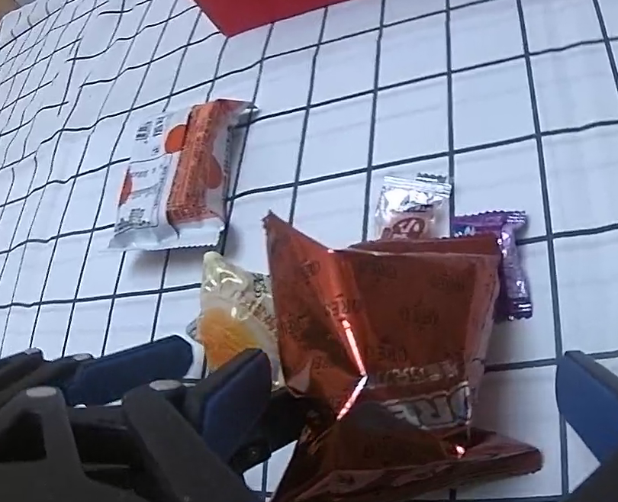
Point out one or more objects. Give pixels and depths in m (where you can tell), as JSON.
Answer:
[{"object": "purple candy", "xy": [507, 264]}, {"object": "crumpled red foil snack bag", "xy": [397, 317], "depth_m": 0.134}, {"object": "small white candy", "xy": [412, 210], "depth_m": 0.222}]

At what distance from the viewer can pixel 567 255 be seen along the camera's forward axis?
18.7 cm

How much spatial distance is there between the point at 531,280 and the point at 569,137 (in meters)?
0.062

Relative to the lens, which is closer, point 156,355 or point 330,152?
point 156,355

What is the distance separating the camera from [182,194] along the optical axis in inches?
10.34

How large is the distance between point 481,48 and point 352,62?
0.228ft

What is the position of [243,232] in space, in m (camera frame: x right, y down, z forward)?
(-0.032, -0.009, 0.271)

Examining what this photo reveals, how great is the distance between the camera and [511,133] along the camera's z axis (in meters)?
0.219

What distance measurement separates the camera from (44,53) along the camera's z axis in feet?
1.756

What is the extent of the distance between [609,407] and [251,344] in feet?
0.430

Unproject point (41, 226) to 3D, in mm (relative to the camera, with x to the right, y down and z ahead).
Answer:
(-193, -15, 375)

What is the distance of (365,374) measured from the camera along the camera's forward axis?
0.127 m

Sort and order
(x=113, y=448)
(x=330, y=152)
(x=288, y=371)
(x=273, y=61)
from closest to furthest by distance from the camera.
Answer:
(x=113, y=448) → (x=288, y=371) → (x=330, y=152) → (x=273, y=61)

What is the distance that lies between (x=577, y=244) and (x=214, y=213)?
0.161 metres

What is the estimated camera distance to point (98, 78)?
1.407 ft

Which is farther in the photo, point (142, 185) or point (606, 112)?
point (142, 185)

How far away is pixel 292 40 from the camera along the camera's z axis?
0.320 metres

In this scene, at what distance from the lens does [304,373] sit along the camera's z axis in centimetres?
14.2
